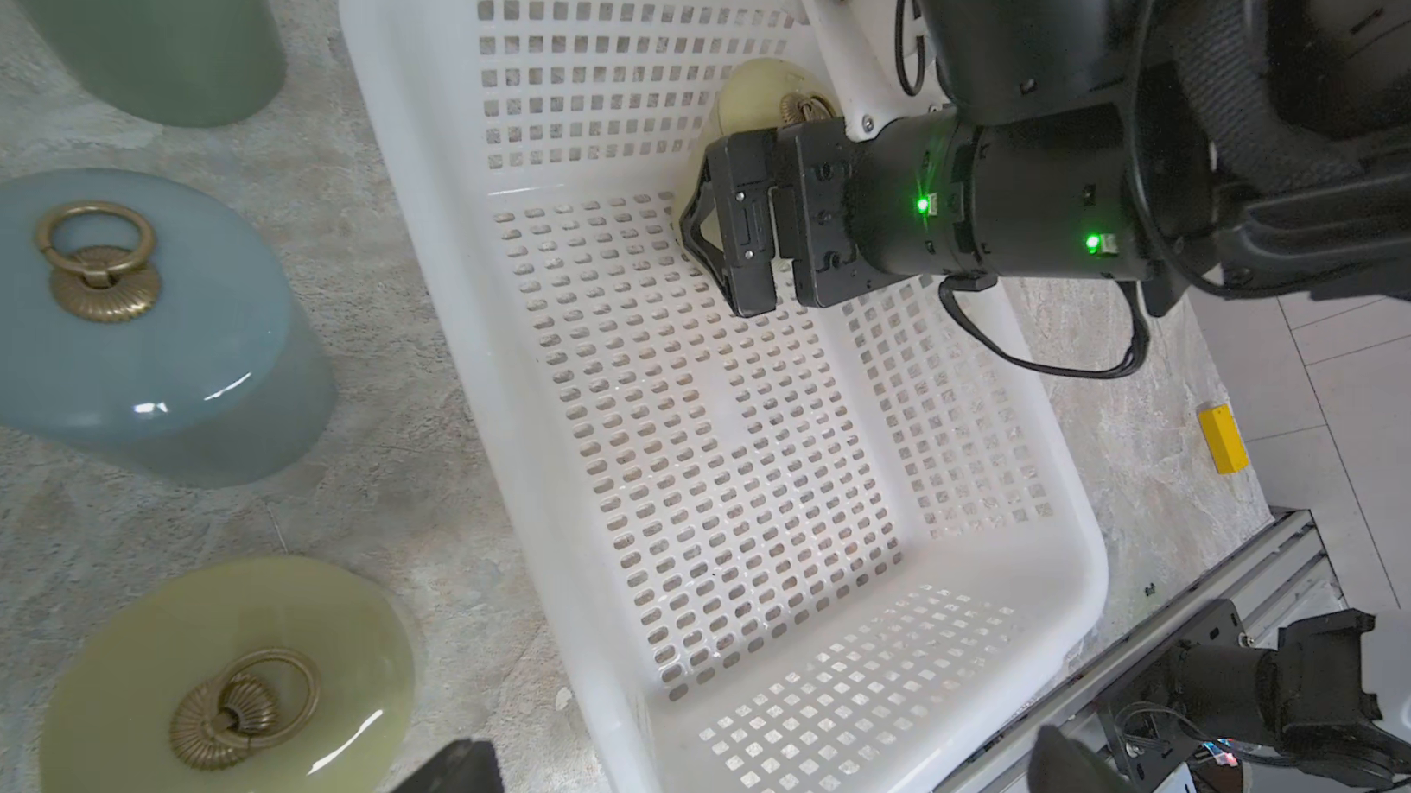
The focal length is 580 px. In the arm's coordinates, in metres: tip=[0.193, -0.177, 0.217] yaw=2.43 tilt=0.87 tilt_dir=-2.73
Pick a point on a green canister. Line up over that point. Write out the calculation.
Green canister: pixel (141, 22)
Going straight down, the gripper lands at: (622, 682)
Gap right in the picture ≈ -0.175 m
Gap up in the picture ≈ 0.211 m
Picture right, in the arm's axes = (cos(yaw), sin(yaw)) = (cos(2.43), sin(2.43)) = (-0.757, 0.653)
Picture up, in the arm's axes = (-sin(yaw), cos(yaw)) = (-0.653, -0.757)
Move = gap right · picture right + gap up · picture up = -0.175 · (-0.757, 0.653) + 0.211 · (-0.653, -0.757) = (-0.005, -0.274) m
Goal = tip + move = (0.193, -0.177) + (-0.005, -0.274) = (0.188, -0.451) m
Length of the move = √((-0.005)² + (-0.274)²) = 0.274 m
Already lined up (within 0.02 m)? 0.274 ≥ 0.02, so no
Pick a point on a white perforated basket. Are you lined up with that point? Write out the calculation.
White perforated basket: pixel (391, 112)
Going straight down, the gripper lands at: (622, 682)
Gap right in the picture ≈ -0.089 m
Gap up in the picture ≈ 0.172 m
Picture right, in the arm's axes = (cos(yaw), sin(yaw)) = (cos(2.43), sin(2.43)) = (-0.757, 0.653)
Picture up, in the arm's axes = (-sin(yaw), cos(yaw)) = (-0.653, -0.757)
Move = gap right · picture right + gap up · picture up = -0.089 · (-0.757, 0.653) + 0.172 · (-0.653, -0.757) = (-0.045, -0.188) m
Goal = tip + move = (0.193, -0.177) + (-0.045, -0.188) = (0.148, -0.365) m
Length of the move = √((-0.045)² + (-0.188)²) = 0.193 m
Lined up (within 0.02 m)? 0.193 ≥ 0.02, so no
